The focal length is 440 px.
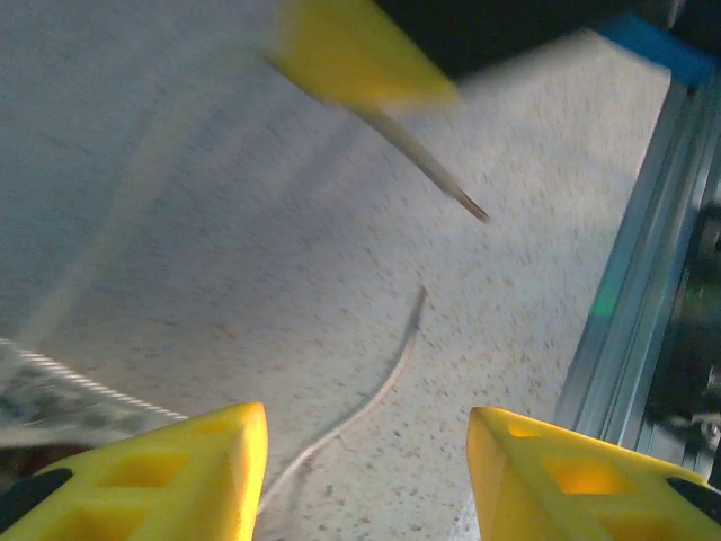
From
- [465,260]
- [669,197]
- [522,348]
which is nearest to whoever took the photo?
[522,348]

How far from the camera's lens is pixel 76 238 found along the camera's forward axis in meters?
0.276

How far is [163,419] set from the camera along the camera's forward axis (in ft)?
0.674

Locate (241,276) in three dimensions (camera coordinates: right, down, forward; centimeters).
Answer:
(-7.6, 0.4, 28.1)

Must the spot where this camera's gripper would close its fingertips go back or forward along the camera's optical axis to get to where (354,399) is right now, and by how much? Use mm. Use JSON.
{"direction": "forward", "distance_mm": 166}

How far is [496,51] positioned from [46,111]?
35.8cm

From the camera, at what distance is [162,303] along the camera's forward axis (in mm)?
267

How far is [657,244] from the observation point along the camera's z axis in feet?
1.125

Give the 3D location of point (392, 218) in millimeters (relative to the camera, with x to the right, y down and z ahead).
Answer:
(23, -37, 315)

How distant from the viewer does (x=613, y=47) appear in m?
0.436

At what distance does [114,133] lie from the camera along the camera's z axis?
1.027ft

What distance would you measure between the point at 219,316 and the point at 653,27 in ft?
1.775

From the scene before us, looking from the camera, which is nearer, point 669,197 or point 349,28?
point 349,28

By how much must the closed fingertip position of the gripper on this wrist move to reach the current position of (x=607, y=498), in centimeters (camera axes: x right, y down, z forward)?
(3.3, -0.3, -3.4)

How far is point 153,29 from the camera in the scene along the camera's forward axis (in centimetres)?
36.1

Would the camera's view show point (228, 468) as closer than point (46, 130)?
Yes

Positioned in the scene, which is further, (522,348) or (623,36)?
(623,36)

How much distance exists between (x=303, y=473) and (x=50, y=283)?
18.9 cm

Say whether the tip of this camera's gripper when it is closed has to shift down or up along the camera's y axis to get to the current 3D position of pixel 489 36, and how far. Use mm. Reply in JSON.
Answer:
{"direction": "up", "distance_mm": 70}

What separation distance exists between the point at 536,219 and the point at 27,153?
36.6 cm

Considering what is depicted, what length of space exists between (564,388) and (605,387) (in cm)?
3.0

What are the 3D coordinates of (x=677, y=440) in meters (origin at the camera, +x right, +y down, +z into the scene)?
(0.202, 0.108, 0.275)

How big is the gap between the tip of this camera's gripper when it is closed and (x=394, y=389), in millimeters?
177

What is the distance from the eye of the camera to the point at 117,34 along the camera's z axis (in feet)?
1.161

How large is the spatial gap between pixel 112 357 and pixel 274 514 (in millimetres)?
126

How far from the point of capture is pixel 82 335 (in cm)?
25.3

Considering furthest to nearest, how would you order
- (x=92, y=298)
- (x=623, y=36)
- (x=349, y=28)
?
(x=623, y=36) > (x=92, y=298) > (x=349, y=28)
